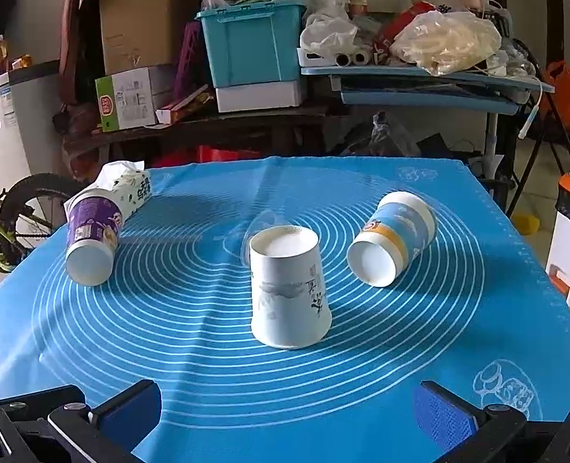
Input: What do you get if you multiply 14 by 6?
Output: 84
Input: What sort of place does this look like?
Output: It looks like a cluttered workshop or storage room with a table in the foreground.
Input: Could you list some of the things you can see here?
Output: I can see three cup-like objects, a white pack with dark markings, a teal bin, some boxes, plastic bags and a gripper's two fingers.
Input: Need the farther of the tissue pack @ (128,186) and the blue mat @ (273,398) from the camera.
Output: tissue pack
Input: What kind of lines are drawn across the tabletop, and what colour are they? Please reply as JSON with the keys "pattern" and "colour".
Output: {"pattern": "concentric curves", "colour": "white"}
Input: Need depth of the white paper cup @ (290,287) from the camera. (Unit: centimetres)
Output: 27.0
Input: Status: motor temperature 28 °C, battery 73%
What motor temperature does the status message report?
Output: 28 °C
